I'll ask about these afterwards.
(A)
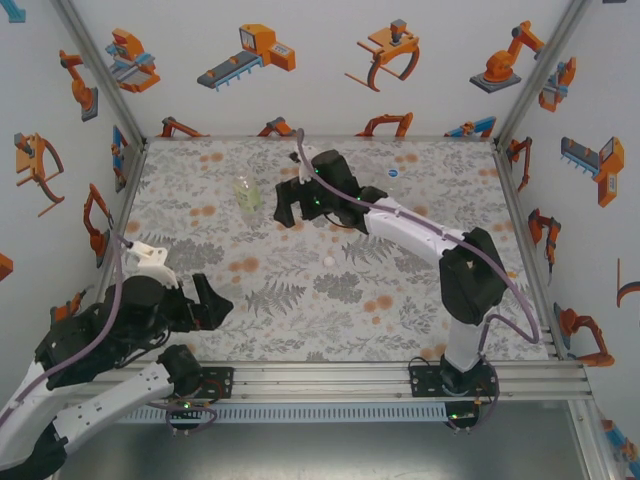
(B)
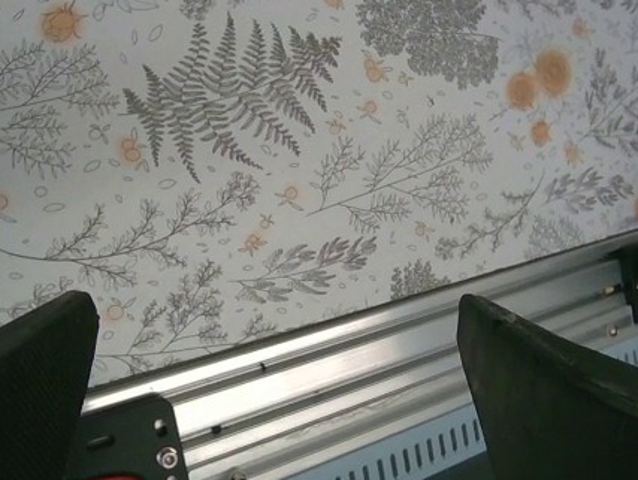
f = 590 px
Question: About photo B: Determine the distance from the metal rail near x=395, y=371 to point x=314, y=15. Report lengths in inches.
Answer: 10

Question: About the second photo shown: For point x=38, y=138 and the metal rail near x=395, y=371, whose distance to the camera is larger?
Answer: metal rail near x=395, y=371

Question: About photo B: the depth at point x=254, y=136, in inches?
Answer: 15

